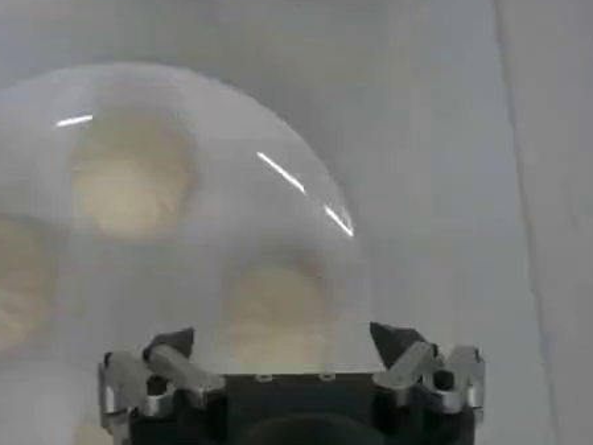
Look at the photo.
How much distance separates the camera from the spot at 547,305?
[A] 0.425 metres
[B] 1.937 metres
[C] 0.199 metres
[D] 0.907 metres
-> A
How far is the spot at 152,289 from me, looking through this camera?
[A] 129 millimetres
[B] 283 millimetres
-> B
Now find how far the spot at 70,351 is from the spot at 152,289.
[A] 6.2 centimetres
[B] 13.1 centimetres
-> A
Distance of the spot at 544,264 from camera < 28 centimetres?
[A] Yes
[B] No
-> B
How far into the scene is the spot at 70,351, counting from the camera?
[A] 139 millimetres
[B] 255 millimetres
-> B
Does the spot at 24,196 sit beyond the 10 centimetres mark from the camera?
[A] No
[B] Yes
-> B
